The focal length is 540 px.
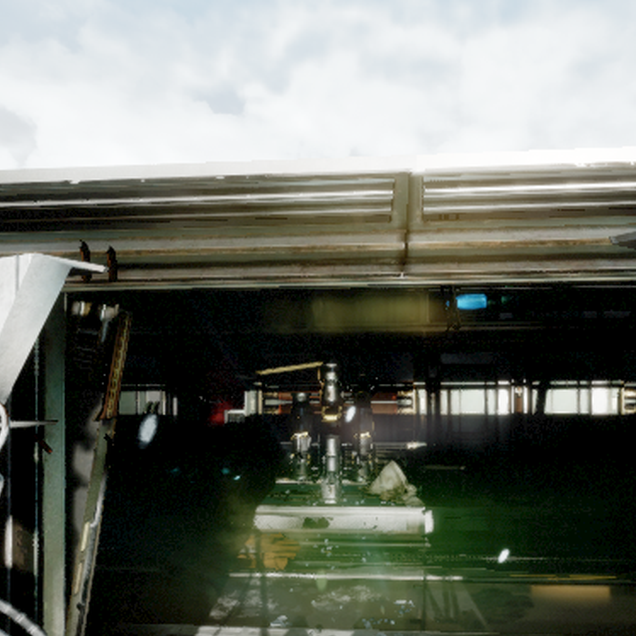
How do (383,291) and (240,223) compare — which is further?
(383,291)

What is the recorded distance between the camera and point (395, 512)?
28.5 ft

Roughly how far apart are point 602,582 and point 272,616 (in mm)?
4098

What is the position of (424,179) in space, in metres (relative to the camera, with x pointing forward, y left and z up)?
(3.69, -0.73, 0.93)

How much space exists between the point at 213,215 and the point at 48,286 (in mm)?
2718

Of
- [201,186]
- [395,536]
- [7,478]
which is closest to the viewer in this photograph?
[7,478]

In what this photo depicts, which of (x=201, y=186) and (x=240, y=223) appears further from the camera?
(x=240, y=223)

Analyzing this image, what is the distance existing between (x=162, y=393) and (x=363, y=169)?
7627mm

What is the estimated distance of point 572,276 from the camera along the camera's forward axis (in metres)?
2.63

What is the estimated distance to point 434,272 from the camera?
9.26 feet

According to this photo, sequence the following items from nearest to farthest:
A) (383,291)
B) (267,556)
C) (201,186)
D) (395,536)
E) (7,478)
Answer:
(7,478)
(201,186)
(267,556)
(395,536)
(383,291)

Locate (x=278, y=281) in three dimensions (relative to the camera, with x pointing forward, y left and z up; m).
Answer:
(2.96, 0.19, 0.19)

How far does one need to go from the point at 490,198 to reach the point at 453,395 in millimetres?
6946

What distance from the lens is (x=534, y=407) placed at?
33.3 ft

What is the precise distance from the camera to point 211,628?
5.65 meters

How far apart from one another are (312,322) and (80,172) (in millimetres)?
4459

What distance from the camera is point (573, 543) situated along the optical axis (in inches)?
304

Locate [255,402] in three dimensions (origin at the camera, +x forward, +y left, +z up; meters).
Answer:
(11.32, 1.21, -1.75)

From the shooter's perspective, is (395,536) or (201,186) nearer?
(201,186)

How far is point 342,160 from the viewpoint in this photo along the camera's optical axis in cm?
591

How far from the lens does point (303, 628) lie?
550cm

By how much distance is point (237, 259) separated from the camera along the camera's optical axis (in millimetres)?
3189

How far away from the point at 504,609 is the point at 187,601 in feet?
12.2
